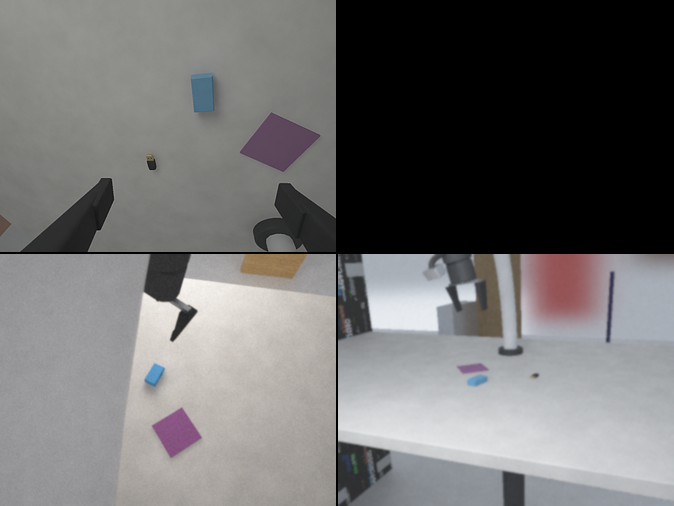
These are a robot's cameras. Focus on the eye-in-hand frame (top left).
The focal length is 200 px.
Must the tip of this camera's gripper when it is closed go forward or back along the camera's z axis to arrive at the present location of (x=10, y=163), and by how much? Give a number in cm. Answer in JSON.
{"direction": "forward", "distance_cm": 32.0}

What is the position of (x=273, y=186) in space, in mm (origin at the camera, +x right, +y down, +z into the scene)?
(187, 108, 359)

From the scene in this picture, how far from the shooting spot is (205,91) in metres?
0.273

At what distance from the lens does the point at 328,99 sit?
0.270 m

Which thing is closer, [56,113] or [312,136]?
[312,136]

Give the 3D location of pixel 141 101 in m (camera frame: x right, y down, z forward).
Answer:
(-0.040, -0.038, 0.314)

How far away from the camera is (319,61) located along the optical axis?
24.9 cm

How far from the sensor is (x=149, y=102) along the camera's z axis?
31.3cm

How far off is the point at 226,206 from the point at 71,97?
352mm

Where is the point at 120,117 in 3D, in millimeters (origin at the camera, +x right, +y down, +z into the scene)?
(-79, -14, 335)

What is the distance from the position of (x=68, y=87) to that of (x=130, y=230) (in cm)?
36.9

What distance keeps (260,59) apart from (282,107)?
0.078 meters

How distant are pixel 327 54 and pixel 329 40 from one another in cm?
1.6

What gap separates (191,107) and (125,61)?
0.386 feet

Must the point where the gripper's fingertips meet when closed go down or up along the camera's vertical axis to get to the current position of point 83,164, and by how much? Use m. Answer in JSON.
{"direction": "down", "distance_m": 0.040}

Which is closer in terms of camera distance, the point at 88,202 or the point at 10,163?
the point at 88,202

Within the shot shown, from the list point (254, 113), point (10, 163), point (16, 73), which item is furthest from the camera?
point (10, 163)

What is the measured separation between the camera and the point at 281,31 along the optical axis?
0.239 meters

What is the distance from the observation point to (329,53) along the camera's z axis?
243 millimetres

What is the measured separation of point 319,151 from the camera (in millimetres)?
310

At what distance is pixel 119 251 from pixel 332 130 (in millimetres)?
568

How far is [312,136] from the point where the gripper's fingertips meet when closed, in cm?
26.7

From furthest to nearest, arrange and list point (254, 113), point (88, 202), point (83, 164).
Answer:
point (83, 164), point (254, 113), point (88, 202)

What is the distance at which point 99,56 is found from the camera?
0.948 ft

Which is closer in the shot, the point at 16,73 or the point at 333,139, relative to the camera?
the point at 333,139

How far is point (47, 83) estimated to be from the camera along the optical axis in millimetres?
324

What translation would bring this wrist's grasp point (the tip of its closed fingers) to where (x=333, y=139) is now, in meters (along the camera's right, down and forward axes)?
(0.229, -0.019, 0.179)
